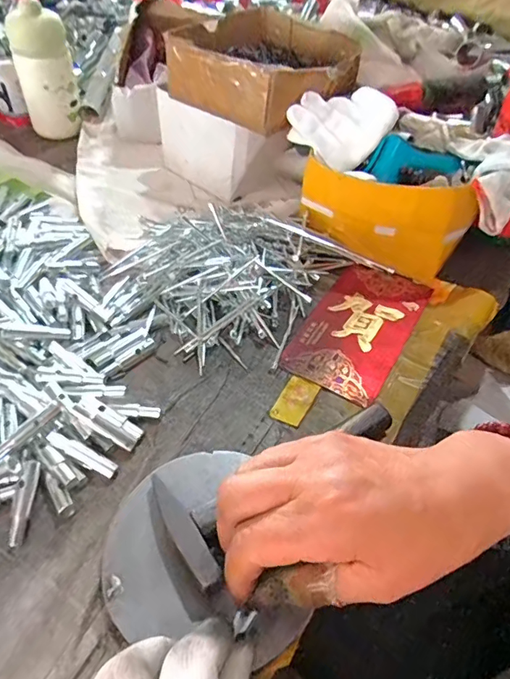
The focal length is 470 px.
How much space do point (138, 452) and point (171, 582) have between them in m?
0.095

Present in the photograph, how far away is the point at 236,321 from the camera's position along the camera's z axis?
0.414m

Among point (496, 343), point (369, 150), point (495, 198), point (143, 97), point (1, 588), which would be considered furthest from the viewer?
point (496, 343)

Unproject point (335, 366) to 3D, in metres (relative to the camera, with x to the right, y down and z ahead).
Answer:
(0.067, 0.023, 0.389)

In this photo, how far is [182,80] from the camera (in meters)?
0.485

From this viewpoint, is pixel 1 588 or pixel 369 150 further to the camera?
pixel 369 150

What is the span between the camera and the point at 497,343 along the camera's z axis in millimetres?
1138

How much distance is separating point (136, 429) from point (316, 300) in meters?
0.210

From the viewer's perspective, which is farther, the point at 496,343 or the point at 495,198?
the point at 496,343

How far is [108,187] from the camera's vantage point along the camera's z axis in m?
0.551

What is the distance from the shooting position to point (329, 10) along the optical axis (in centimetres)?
62.8

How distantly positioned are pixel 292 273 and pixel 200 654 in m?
0.316

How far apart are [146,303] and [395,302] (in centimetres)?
23.2

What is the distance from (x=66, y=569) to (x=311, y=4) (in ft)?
3.201

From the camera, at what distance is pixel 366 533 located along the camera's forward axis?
0.213 meters

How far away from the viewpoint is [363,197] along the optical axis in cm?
43.2

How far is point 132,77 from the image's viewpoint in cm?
62.9

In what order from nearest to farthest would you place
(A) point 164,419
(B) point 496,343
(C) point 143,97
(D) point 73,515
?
(D) point 73,515 → (A) point 164,419 → (C) point 143,97 → (B) point 496,343

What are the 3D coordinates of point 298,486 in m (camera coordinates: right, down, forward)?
(0.021, 0.070, 0.225)

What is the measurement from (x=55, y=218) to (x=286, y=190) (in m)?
0.271

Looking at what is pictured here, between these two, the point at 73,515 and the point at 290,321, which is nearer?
the point at 73,515

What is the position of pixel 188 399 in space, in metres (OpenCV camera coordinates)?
(-0.052, 0.047, 0.368)

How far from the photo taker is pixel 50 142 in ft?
2.078
